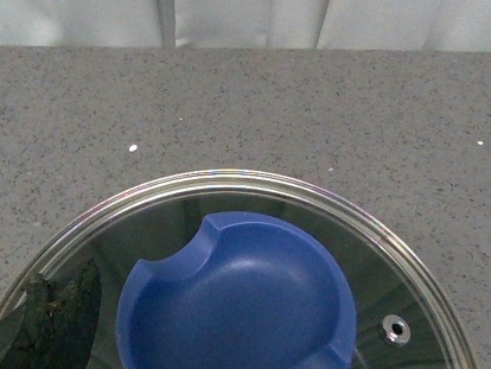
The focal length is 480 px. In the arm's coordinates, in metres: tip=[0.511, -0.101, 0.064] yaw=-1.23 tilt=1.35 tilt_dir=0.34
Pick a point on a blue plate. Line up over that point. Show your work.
Blue plate: at (236, 325)
Going straight down, the gripper lands at: (282, 347)
Offset right in the picture ≈ -0.012 m
Offset up in the picture ≈ 0.005 m
Picture right, in the arm's axes = (cos(yaw), sin(yaw)) = (cos(-1.23), sin(-1.23)) = (0.334, -0.942)
Picture up, in the arm's axes = (-sin(yaw), cos(yaw)) = (0.942, 0.334)
Move = offset right · picture right + offset up · picture up = -0.012 · (0.334, -0.942) + 0.005 · (0.942, 0.334) = (0.001, 0.013) m
Target = tip + move = (0.511, -0.101) + (0.001, 0.013) = (0.512, -0.088) m
Length of the move = √(0.001² + 0.013²) = 0.013 m
Already lined up (within 0.02 m)? 0.013 < 0.02, so yes
